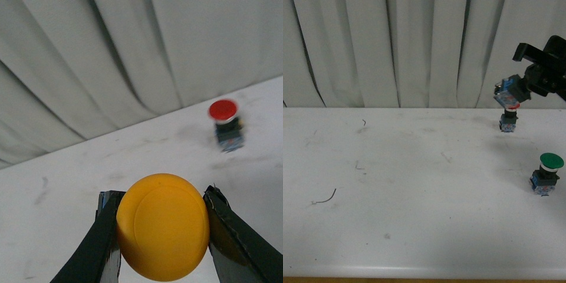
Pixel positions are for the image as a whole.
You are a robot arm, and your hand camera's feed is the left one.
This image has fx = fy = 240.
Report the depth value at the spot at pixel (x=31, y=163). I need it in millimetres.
roughly 567 millimetres
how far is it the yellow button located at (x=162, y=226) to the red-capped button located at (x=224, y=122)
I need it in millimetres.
roughly 269 millimetres
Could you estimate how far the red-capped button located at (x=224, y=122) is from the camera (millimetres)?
roughly 323 millimetres
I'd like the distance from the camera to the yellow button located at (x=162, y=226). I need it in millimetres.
roughly 82 millimetres
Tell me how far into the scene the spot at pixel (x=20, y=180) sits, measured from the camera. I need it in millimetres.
roughly 542 millimetres
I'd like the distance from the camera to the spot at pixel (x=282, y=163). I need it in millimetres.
roughly 318 millimetres
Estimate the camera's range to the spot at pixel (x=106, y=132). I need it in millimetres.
roughly 513 millimetres
